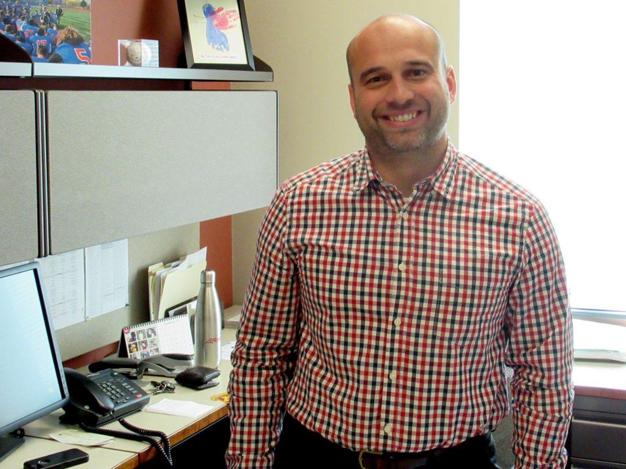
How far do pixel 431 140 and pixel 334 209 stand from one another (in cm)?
24

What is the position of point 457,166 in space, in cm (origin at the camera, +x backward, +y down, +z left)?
(-158, -14, -30)

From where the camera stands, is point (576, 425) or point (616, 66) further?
point (616, 66)

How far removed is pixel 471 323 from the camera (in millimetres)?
1480

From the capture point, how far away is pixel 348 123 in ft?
9.70

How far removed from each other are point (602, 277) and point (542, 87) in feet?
2.36

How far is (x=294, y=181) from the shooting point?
5.39 feet

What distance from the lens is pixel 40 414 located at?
5.95 feet

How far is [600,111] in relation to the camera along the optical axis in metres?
2.74

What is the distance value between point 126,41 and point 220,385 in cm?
100

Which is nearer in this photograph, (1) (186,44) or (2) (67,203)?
(2) (67,203)

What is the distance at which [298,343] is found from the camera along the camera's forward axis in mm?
1634

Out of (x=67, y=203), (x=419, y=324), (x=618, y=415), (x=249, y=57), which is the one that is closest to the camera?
(x=419, y=324)

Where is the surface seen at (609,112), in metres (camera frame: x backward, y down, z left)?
(-2.73, -0.43, -1.05)

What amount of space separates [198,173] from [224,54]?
493 millimetres

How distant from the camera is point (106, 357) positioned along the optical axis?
7.77 ft

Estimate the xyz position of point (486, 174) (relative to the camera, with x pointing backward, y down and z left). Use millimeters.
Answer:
(-1577, -123, -356)

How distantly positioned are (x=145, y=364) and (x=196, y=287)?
0.53m

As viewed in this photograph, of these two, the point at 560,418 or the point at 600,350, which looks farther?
the point at 600,350

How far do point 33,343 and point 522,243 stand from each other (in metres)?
1.15

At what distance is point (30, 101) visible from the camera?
64.9 inches

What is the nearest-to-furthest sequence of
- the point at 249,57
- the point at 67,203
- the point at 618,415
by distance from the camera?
the point at 67,203, the point at 618,415, the point at 249,57

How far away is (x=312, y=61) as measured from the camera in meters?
2.98
